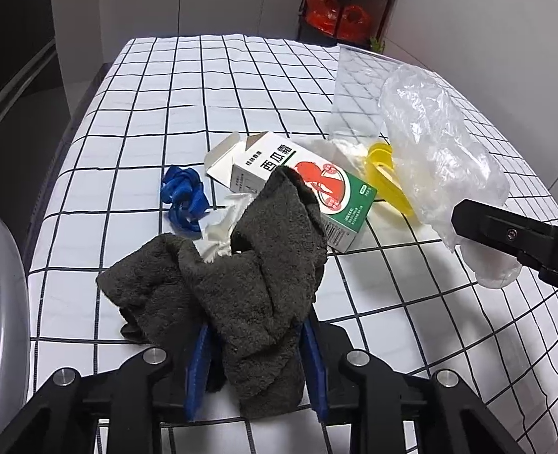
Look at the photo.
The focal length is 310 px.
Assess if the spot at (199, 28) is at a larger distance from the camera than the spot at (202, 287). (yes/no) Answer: yes
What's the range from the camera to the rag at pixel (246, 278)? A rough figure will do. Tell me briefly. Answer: 10 centimeters, roughly.
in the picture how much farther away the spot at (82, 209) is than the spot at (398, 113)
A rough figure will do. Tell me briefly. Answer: The gap is 5 centimeters.
